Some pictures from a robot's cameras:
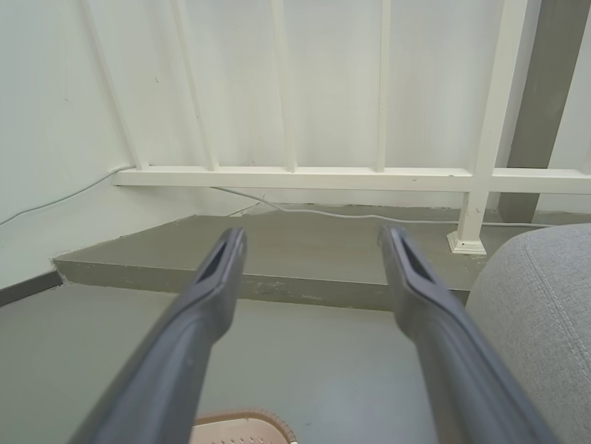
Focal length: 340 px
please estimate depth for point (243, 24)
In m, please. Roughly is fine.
0.83
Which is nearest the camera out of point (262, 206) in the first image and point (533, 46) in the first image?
point (533, 46) in the first image
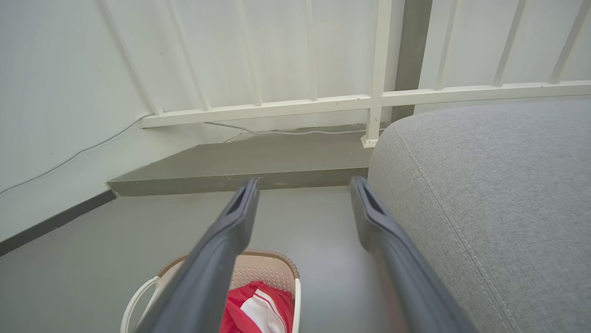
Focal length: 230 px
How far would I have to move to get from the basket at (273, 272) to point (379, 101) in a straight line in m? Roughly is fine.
0.62
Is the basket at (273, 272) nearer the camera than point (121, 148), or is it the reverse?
basket at (273, 272)
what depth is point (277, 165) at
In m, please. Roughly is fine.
0.82
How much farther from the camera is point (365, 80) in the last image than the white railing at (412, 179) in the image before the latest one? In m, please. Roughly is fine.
0.25
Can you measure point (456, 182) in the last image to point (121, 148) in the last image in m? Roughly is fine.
1.03
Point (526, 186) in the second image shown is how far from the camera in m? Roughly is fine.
0.24
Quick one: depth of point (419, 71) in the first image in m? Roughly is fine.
0.81
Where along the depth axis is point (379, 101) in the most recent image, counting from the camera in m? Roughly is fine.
0.75
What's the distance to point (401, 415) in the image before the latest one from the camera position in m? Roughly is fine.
0.53
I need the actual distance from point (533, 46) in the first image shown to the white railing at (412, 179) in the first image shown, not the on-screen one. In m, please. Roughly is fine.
0.46
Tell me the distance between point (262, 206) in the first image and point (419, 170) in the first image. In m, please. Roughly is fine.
0.50
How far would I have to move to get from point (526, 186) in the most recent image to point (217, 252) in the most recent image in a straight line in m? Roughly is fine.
0.33
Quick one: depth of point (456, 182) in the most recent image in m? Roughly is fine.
0.28
